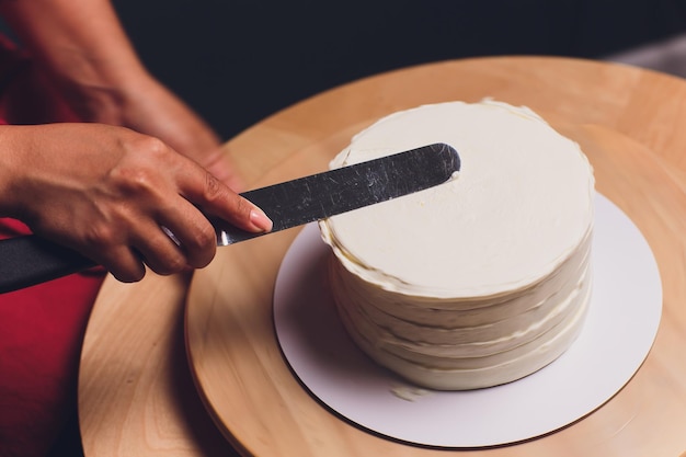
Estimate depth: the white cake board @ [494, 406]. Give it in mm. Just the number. 756
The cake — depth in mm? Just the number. 733
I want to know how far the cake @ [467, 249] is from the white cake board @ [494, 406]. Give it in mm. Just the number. 99
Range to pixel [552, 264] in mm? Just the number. 720
